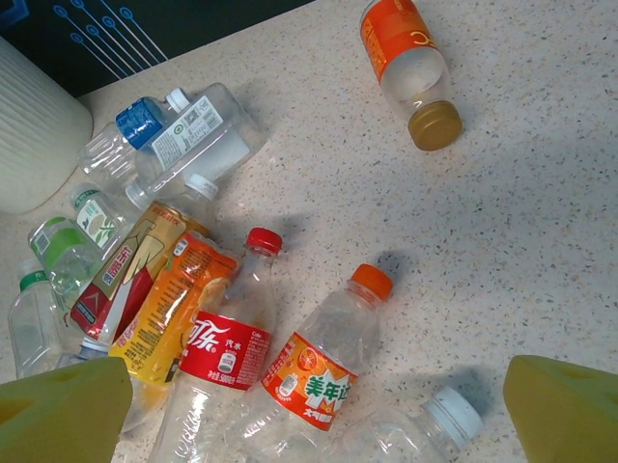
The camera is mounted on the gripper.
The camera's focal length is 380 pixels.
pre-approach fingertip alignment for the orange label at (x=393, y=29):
right: 7.0 centimeters, up: 8.9 centimeters
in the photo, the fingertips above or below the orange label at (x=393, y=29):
below
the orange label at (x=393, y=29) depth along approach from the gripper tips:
30.8 centimeters
